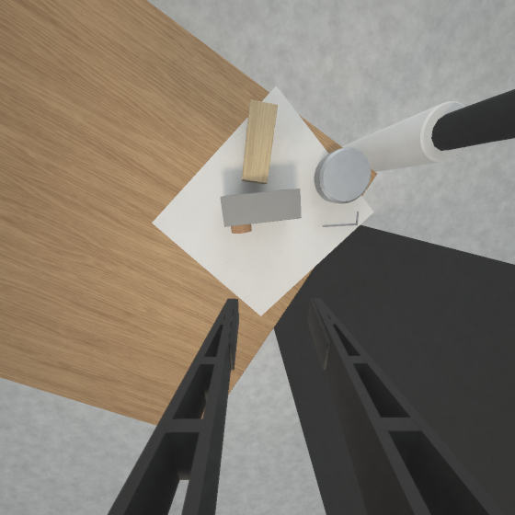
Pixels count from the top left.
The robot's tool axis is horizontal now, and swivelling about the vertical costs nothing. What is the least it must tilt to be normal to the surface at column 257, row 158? 90°
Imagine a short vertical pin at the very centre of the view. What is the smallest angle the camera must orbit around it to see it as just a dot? 17°
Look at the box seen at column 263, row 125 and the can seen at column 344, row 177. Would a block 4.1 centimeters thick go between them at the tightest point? yes
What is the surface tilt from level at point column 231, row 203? 0°
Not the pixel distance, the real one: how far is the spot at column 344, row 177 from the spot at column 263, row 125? 14.8 centimeters
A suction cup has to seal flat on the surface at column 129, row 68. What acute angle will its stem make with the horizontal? 90°
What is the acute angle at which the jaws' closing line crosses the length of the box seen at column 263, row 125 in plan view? 82°
